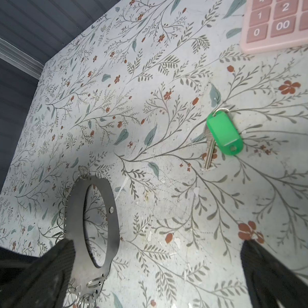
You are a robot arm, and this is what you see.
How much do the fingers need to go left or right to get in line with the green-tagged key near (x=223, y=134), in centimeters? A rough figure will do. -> Looks like 7 centimeters to the right.
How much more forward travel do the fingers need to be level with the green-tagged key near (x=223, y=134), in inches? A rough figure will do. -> 4 inches in the pointing direction.
